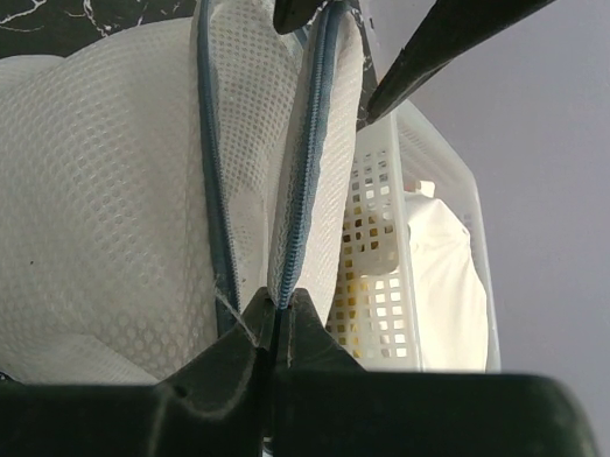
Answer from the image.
<question>distance from the spot at (84, 138) to the spot at (426, 334), in centimeters? No need to be exact.</question>
<answer>34 centimeters</answer>
<question>Tell me the distance from the camera to the spot at (511, 321). I need it in centimeters. No need to be exact.</question>
<answer>75 centimeters</answer>
<question>Looking at this photo, what's the depth of the spot at (84, 138), in centimeters? No need to be exact.</question>
<answer>16 centimeters</answer>
<question>does the camera sit more than 50 centimeters from the spot at (401, 32)
Yes or no?</question>
<answer>yes</answer>
<question>How far is the spot at (498, 56) from me, looking through this camera, in centimeters? No need to be exact.</question>
<answer>67 centimeters</answer>
<question>How far away does the spot at (552, 99) sit from the point where this was shot, in centimeters? No need to be exact.</question>
<answer>65 centimeters</answer>
